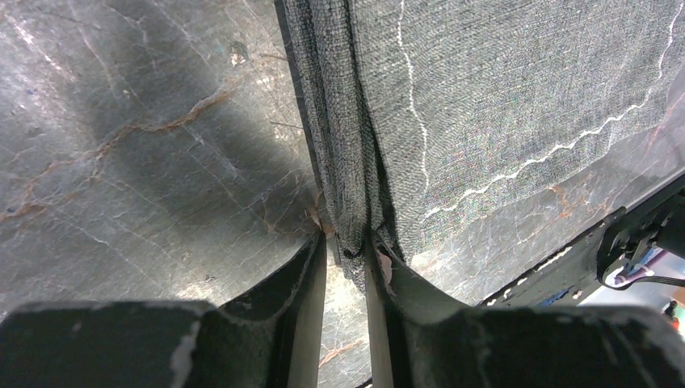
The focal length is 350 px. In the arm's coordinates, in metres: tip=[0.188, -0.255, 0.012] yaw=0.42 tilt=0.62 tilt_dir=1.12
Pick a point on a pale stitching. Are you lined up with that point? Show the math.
Pale stitching: at (569, 145)
Spot straight below the gripper: (342, 238)
Error right in the picture ≈ 0.152 m
Error up in the picture ≈ 0.016 m
Picture right, in the arm's axes = (cos(yaw), sin(yaw)) = (cos(0.42), sin(0.42)) = (0.913, 0.408)
Picture up, in the arm's axes = (-sin(yaw), cos(yaw)) = (-0.408, 0.913)
Move = error right × picture right + error up × picture up = 0.152 × (0.913, 0.408) + 0.016 × (-0.408, 0.913) = (0.132, 0.077) m
Goal = tip + move = (0.188, -0.255) + (0.132, 0.077) = (0.320, -0.178) m
Length of the move = √(0.132² + 0.077²) = 0.153 m
Lined up (within 0.02 m)? 0.153 ≥ 0.02, so no
